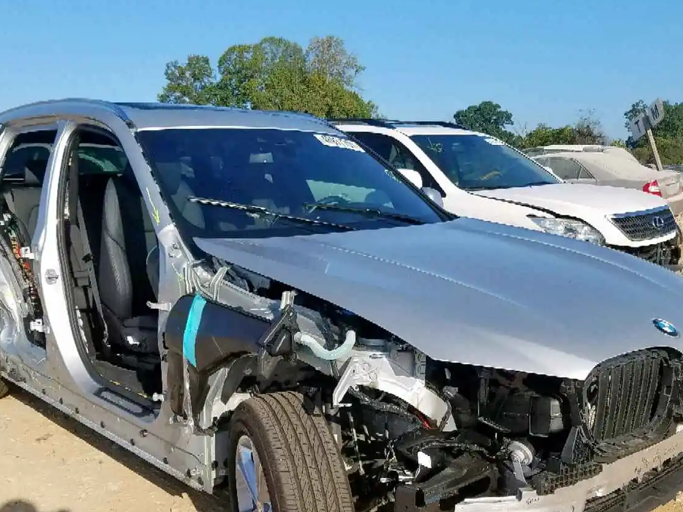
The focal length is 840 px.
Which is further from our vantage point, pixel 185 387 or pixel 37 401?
pixel 37 401

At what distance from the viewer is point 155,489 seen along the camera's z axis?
428cm

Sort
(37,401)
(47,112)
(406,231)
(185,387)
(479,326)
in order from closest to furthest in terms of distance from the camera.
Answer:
(479,326) < (185,387) < (406,231) < (47,112) < (37,401)

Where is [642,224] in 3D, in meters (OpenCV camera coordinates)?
(2.89, -0.30, 8.14)

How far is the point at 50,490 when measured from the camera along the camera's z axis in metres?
4.28

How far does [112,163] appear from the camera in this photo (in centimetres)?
508

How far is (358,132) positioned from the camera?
8677 mm

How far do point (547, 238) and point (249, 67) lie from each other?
174 ft

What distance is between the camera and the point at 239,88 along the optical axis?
2169 inches

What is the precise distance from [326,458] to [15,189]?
3.45m

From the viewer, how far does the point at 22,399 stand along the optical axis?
5.76m

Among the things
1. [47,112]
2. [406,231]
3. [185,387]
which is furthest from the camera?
[47,112]

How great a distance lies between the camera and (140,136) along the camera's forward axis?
397cm

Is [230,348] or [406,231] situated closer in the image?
[230,348]

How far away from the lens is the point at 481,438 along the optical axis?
110 inches

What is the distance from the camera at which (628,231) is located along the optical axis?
25.9ft

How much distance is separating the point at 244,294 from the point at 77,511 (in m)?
1.65

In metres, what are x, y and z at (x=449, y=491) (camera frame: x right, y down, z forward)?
(0.34, 0.74, 2.60)

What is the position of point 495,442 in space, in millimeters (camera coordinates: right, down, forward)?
(511, 621, 2776)

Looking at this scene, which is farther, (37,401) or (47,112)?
(37,401)

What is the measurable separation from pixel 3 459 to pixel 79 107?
2.03m

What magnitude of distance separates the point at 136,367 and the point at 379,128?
5.04 metres

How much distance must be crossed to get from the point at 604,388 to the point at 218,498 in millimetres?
2116
